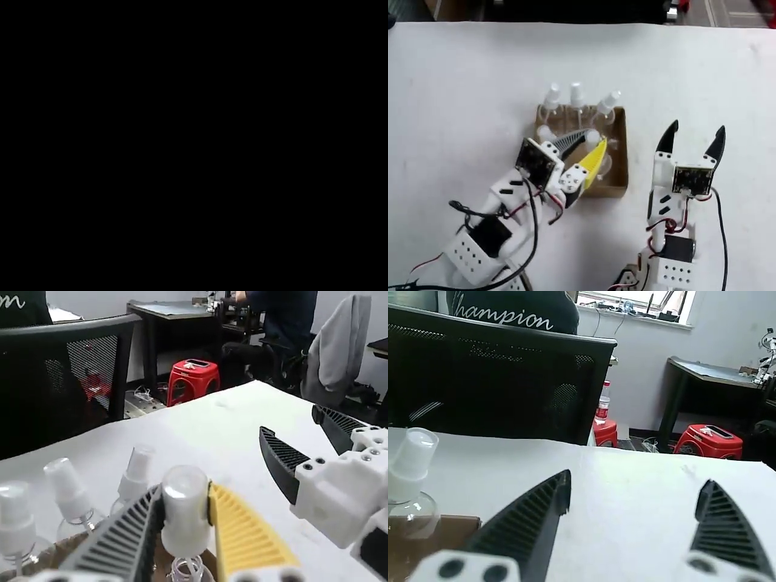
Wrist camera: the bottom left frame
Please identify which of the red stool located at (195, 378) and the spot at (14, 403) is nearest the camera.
the spot at (14, 403)
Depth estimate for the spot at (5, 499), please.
17.3 cm
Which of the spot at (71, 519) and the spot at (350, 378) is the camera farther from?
the spot at (350, 378)
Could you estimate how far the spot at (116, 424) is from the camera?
52.8 cm
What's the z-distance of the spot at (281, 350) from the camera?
172.5 cm
